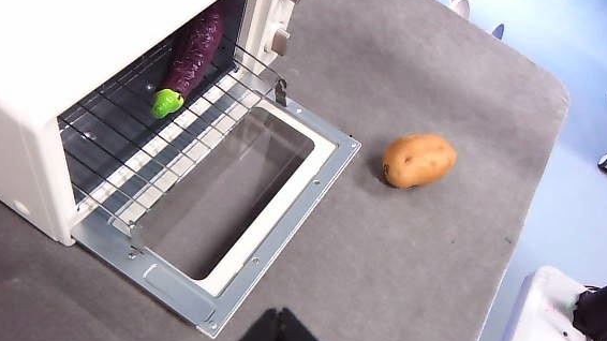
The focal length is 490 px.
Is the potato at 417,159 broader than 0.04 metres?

Yes.

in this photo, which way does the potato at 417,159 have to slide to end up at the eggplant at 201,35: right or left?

left

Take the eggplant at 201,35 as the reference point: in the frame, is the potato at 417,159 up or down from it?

down

